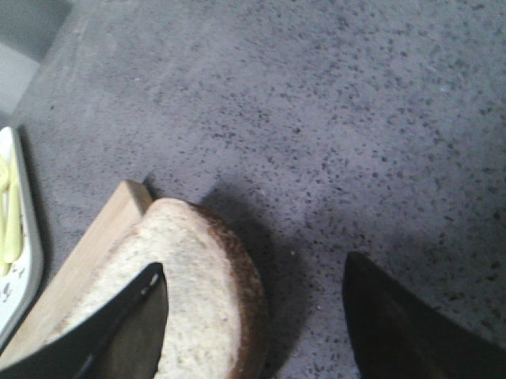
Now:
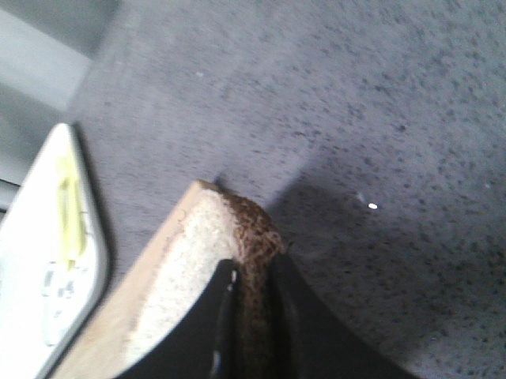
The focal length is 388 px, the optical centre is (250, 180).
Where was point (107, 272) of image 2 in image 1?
[41, 273]
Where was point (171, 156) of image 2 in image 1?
[108, 158]
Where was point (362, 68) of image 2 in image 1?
[271, 77]
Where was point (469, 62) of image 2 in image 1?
[351, 74]
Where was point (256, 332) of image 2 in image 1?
moved
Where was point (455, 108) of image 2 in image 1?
[337, 113]
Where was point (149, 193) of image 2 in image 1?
[85, 193]
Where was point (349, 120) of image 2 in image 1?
[258, 123]
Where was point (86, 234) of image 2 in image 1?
[24, 236]
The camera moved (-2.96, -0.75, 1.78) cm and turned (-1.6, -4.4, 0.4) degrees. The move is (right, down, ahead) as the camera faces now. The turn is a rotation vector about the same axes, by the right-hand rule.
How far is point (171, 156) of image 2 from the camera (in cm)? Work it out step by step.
Match in image 1: (108, 158)
Lens distortion: small
Corrected for the turn = (108, 158) rotated by (1.6, 4.4, -0.4) degrees = (141, 149)
Shift in x = 141 - 171 = -30 px
Pixels from centre = 141 - 250 = -109 px
Depth = (focal length × move right - pixels from centre × move ahead) / shift = (388 × (-2.96) - (-109) × 1.78) / (-30) = (-1148.48 - (-194.02)) / (-30) = -954.46 / (-30) = 31.8 cm
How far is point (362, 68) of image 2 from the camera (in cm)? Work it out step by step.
Match in image 1: (271, 77)
Lens distortion: small
Corrected for the turn = (271, 77) rotated by (1.6, 4.4, -0.4) degrees = (301, 64)
Shift in x = 301 - 362 = -61 px
Pixels from centre = 301 - 250 = 51 px
Depth = (focal length × move right - pixels from centre × move ahead) / shift = (388 × (-2.96) - 51 × 1.78) / (-61) = (-1148.48 - 90.78) / (-61) = -1239.26 / (-61) = 20.3 cm
